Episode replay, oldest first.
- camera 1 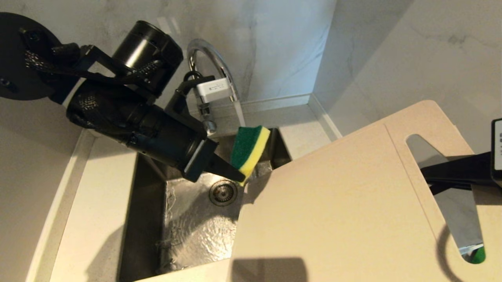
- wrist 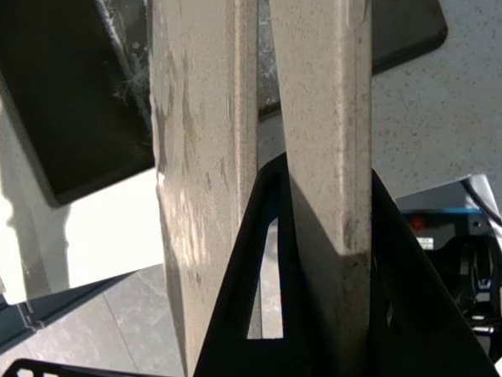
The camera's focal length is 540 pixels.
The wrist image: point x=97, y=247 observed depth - 622 millimeters
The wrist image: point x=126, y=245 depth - 604 millimeters
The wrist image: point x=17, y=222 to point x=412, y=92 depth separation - 266 millimeters
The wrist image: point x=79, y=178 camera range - 728 millimeters
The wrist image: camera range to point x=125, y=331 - 2200 millimeters
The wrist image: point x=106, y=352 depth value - 2274 millimeters
